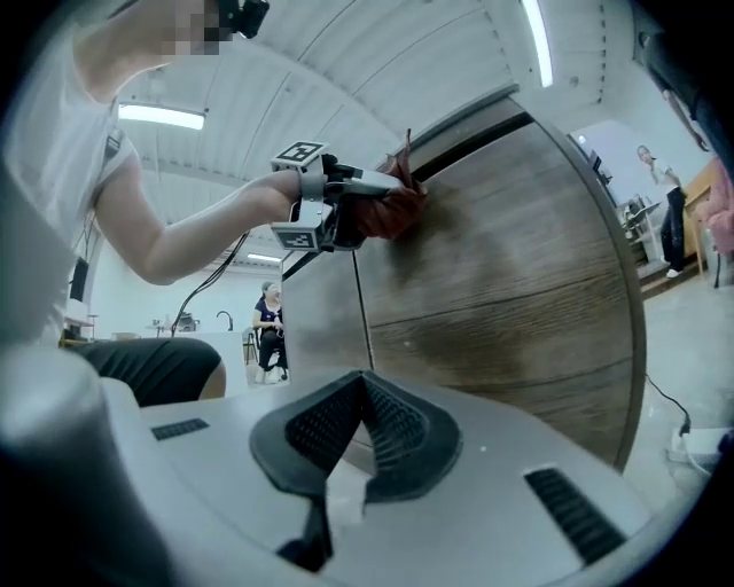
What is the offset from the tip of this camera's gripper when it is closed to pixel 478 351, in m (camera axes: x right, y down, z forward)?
(0.147, 0.023, 0.078)

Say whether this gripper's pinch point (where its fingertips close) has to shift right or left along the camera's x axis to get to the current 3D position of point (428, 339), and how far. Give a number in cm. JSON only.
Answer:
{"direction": "right", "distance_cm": 9.8}

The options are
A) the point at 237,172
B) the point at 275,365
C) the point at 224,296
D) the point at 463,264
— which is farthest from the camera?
the point at 224,296

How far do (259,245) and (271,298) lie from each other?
8.383ft

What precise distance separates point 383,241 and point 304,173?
167 millimetres

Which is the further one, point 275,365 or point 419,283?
point 275,365

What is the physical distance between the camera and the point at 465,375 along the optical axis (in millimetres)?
193

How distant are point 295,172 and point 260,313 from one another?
2.114 meters

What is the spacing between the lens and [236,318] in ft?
13.055

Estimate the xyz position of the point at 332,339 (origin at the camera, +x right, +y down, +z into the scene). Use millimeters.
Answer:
(-76, 116, 389)

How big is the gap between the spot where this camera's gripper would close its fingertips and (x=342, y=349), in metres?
0.270

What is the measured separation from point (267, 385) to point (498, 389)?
6.453 ft

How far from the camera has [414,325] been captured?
0.823 ft

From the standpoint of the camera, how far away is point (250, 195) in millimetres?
178

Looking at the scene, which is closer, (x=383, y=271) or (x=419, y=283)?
(x=419, y=283)

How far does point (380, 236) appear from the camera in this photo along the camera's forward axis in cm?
25.0

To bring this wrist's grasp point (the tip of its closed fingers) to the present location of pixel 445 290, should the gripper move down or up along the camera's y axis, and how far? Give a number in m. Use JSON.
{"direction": "up", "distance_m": 0.052}

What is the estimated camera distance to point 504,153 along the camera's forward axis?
0.509ft

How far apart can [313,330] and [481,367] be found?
0.385m

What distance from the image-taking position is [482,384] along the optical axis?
0.578ft

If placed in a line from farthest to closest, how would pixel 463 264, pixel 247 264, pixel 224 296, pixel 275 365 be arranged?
1. pixel 247 264
2. pixel 224 296
3. pixel 275 365
4. pixel 463 264

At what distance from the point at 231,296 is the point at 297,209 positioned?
5163 mm

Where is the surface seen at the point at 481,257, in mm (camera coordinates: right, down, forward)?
(143, -40, 188)

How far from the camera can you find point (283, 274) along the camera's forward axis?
1.968 ft

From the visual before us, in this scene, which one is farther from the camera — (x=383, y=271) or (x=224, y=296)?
(x=224, y=296)

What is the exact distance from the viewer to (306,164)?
18.8 centimetres

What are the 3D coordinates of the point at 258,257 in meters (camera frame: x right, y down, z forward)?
(-2.724, -0.833, 3.998)
